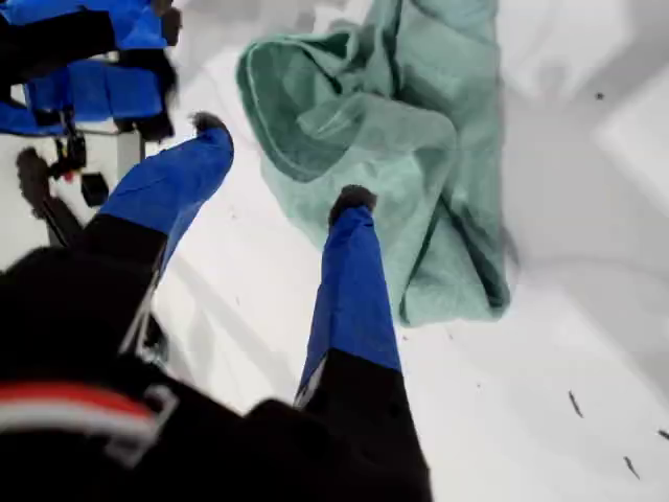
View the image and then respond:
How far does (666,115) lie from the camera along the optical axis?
0.686 feet
